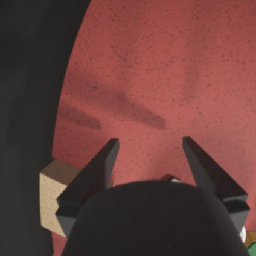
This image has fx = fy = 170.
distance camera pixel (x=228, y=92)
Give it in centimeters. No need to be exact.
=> Looks like 17 cm.
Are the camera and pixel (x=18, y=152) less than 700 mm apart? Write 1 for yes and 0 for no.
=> 1
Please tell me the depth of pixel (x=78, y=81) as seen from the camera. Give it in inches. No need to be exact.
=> About 7 in from the camera.
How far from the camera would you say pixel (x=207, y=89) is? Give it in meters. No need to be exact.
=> The depth is 0.17 m.
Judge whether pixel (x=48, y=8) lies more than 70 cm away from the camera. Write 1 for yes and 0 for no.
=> 0
